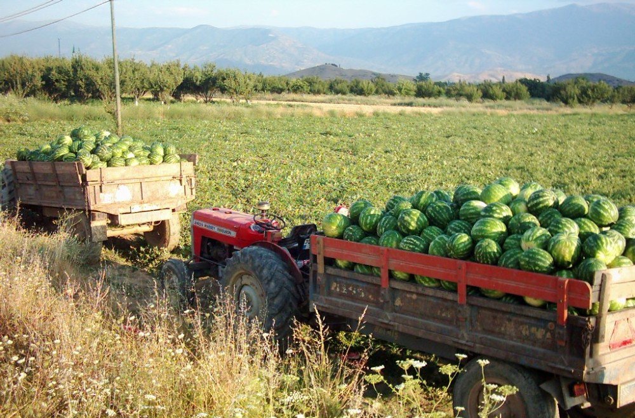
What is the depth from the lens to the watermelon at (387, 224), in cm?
568.8
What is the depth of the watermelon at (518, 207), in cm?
525.0
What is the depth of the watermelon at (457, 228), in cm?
524.6
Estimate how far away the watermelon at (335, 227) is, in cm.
602.0
